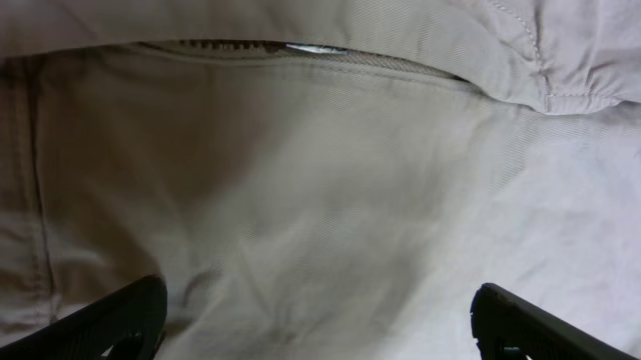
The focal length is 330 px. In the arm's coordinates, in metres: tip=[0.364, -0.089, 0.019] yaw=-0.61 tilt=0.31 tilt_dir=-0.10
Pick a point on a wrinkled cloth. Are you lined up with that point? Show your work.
Wrinkled cloth: at (326, 190)
Where the gripper would land: (298, 249)
Offset right in the picture: about 0.010 m
Offset up in the picture: about 0.022 m
Picture right, in the arm's axes = (cos(yaw), sin(yaw)) = (cos(-0.61), sin(-0.61)) = (0.820, -0.573)
Picture up, in the arm's axes = (-sin(yaw), cos(yaw)) = (0.573, 0.820)
Move = offset right * picture right + offset up * picture up = 0.010 * (0.820, -0.573) + 0.022 * (0.573, 0.820) = (0.021, 0.012) m
New position = tip + move = (0.364, -0.089) + (0.021, 0.012) = (0.385, -0.077) m
Length of the move = sqrt(0.021^2 + 0.012^2) = 0.024 m
Lined up (within 0.02 m)? 0.024 >= 0.02, so no
